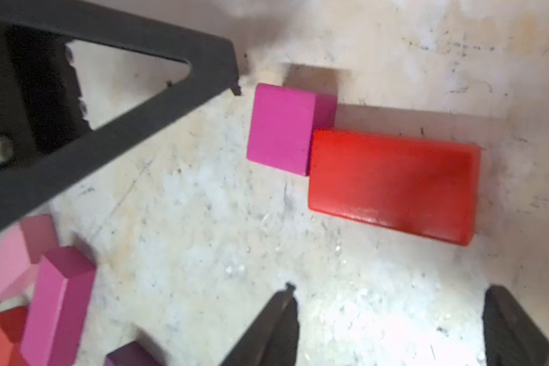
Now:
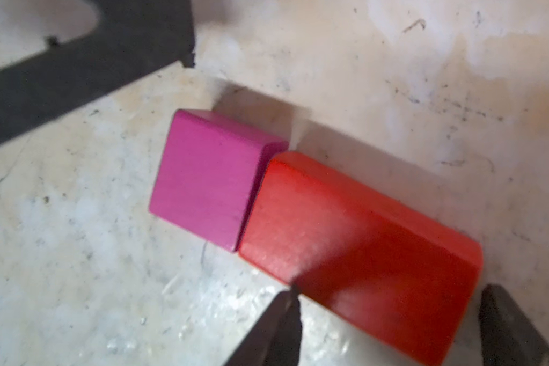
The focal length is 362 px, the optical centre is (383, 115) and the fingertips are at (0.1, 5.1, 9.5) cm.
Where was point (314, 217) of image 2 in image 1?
[352, 160]
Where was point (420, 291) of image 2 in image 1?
[440, 194]
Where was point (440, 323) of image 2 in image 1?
[460, 213]
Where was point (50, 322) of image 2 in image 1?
[187, 259]
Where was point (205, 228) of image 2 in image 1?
[284, 163]
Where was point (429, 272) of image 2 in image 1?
[445, 179]
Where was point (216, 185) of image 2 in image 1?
[288, 133]
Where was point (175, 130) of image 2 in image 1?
[257, 101]
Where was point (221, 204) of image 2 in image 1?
[293, 144]
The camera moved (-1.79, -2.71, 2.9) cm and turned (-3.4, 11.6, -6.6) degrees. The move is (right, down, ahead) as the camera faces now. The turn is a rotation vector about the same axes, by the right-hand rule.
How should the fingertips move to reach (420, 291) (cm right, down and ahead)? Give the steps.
Match in image 1: (440, 194)
Lens distortion: small
Corrected for the turn = (440, 194) rotated by (3.4, -11.6, 6.6) degrees = (358, 173)
Parallax in y = 173 − 291 = -118 px
Pixels from centre = 173 − 115 = 58 px
Depth = (focal length × move down − pixels from centre × move ahead) / parallax = (362 × (-2.71) − 58 × 2.9) / (-118) = (-981.02 − 168.2) / (-118) = -1149.22 / (-118) = 9.7 cm
Right of the camera ≈ 1.0 cm
Down from the camera ≈ 4.4 cm
Offset = (right, down, depth) − fingertips = (1.0, 4.4, 9.7) − (0.1, 5.1, 9.5) = (0.9, -0.7, 0.2) cm
Between the fingers? yes
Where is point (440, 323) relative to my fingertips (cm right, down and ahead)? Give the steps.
Match in image 1: (460, 213)
Lens distortion: small
Corrected for the turn = (460, 213) rotated by (3.4, -11.6, 6.6) degrees = (375, 192)
Parallax in y = 192 − 323 = -131 px
Pixels from centre = 192 − 115 = 77 px
Depth = (focal length × move down − pixels from centre × move ahead) / parallax = (362 × (-2.71) − 77 × 2.9) / (-131) = (-981.02 − 223.3) / (-131) = -1204.32 / (-131) = 9.2 cm
Right of the camera ≈ 1.4 cm
Down from the camera ≈ 4.9 cm
Offset = (right, down, depth) − fingertips = (1.4, 4.9, 9.2) − (0.1, 5.1, 9.5) = (1.3, -0.2, -0.3) cm
Between the fingers? yes
